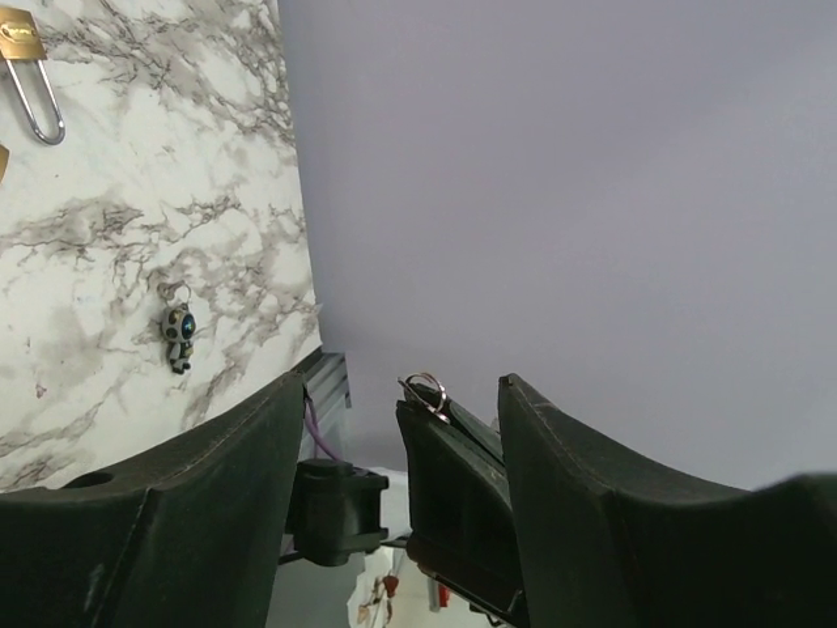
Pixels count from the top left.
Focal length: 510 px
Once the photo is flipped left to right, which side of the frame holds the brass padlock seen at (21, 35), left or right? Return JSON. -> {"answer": "right"}
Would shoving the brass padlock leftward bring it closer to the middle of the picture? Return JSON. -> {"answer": "no"}
